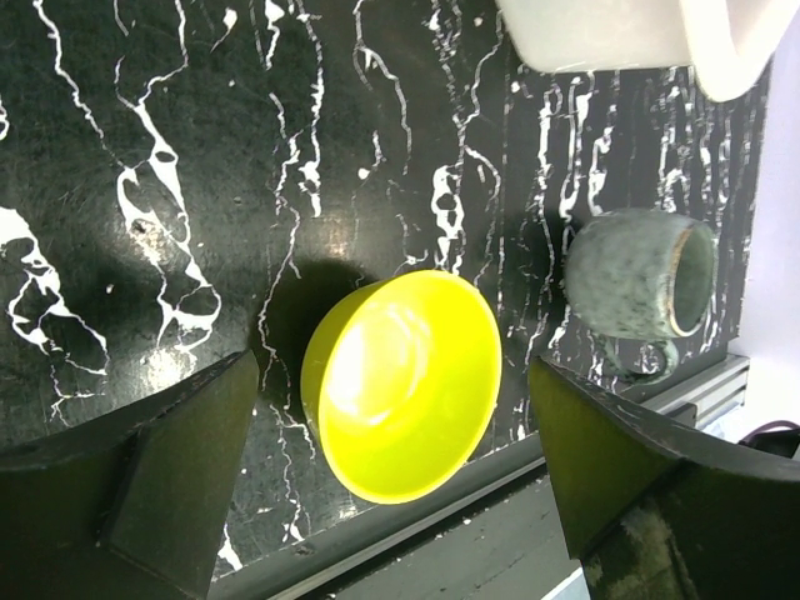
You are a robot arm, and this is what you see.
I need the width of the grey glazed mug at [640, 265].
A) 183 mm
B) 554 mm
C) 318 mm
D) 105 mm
D)
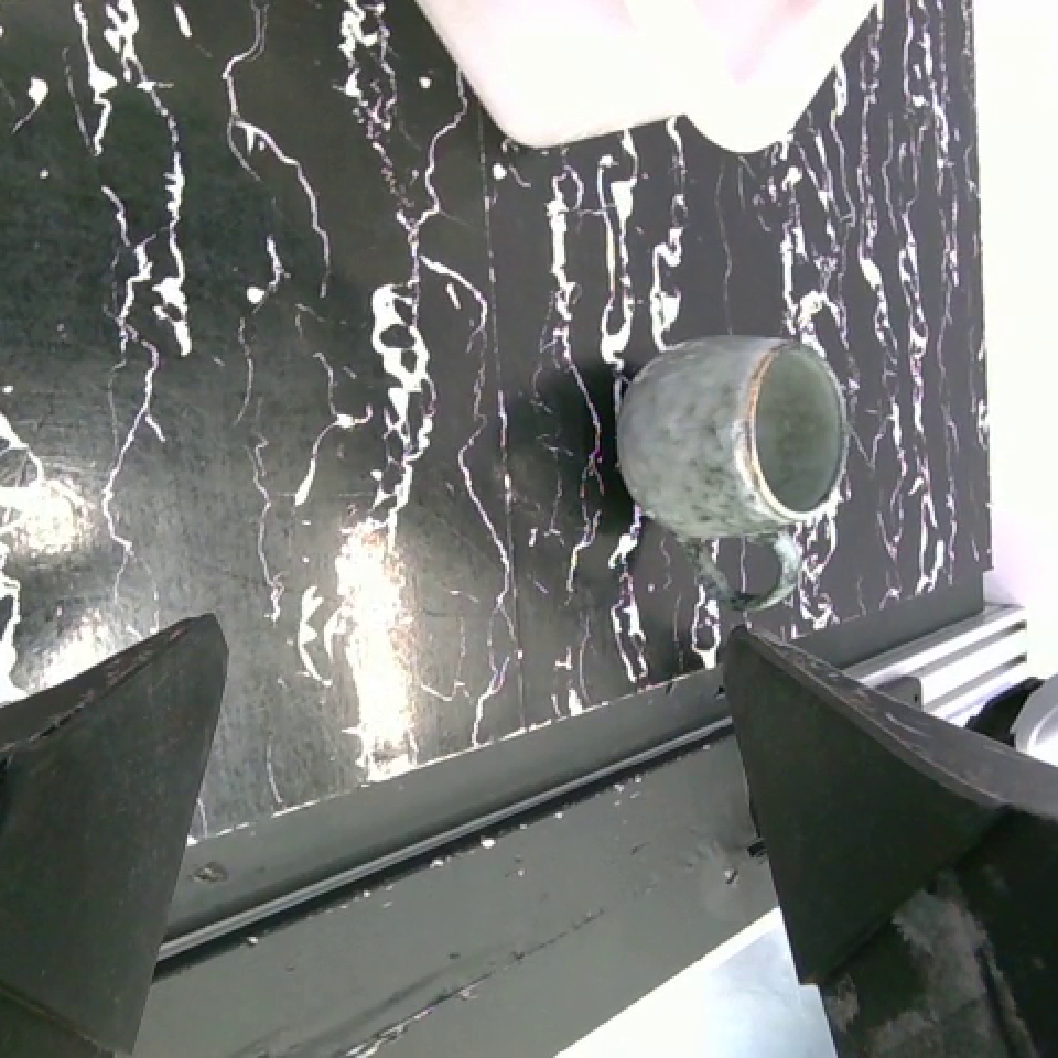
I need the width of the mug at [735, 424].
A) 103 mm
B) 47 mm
A)
